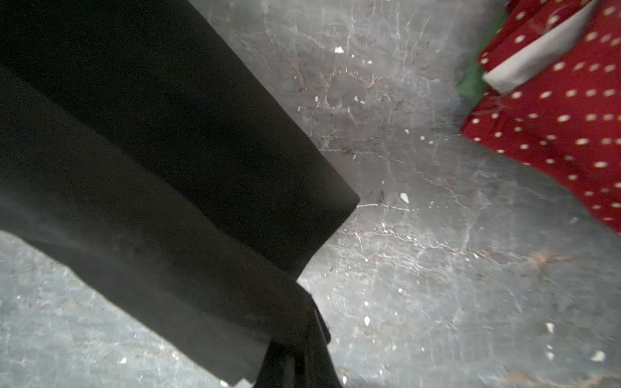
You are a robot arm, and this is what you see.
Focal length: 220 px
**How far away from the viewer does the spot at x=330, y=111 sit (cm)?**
18 cm

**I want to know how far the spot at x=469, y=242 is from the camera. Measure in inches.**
7 in

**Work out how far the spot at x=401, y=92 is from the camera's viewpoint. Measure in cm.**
17 cm

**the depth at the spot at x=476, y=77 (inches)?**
6 in

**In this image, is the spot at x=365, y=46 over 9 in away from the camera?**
no

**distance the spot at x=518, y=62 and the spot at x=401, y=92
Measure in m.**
0.07 m

